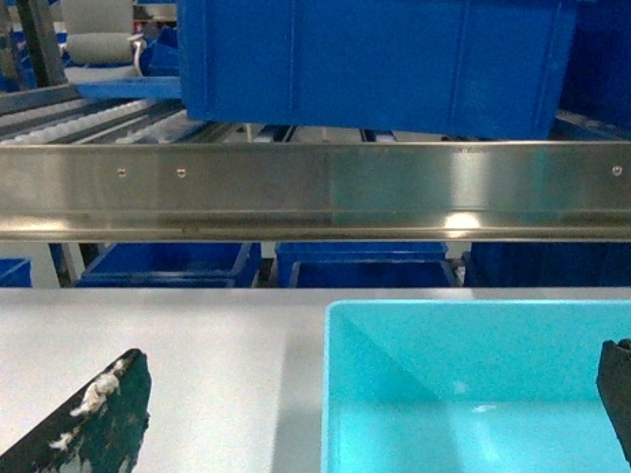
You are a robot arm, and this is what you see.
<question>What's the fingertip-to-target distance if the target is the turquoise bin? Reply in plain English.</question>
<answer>About 0.361m straight-line.</answer>
